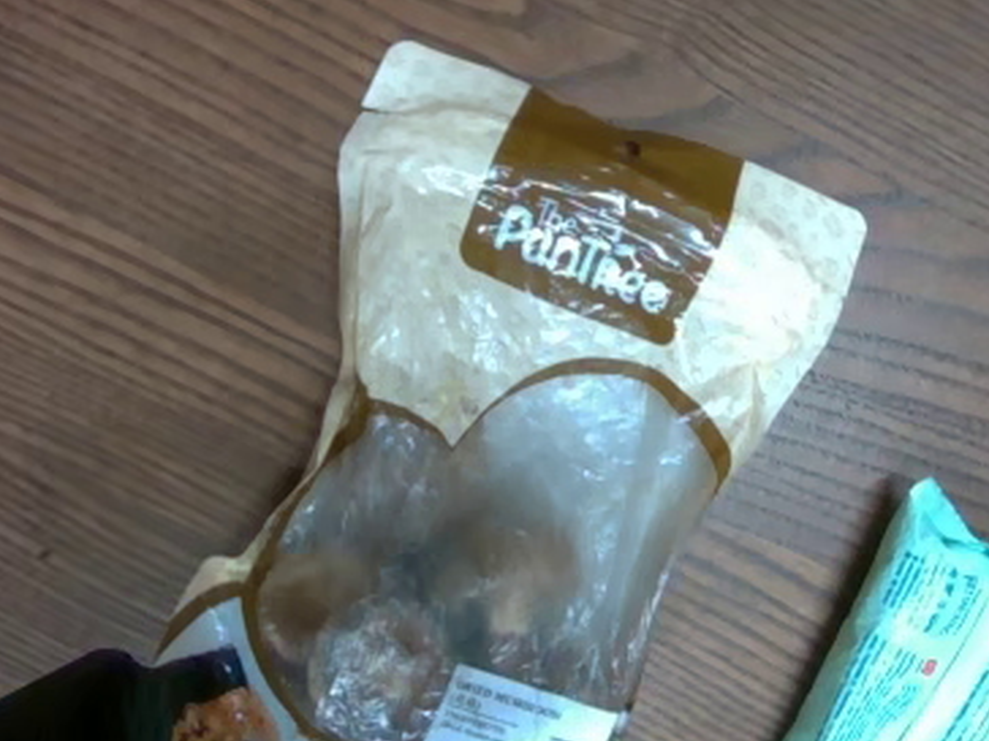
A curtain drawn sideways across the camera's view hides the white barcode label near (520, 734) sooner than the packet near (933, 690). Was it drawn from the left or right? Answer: left
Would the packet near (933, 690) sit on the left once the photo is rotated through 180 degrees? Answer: yes
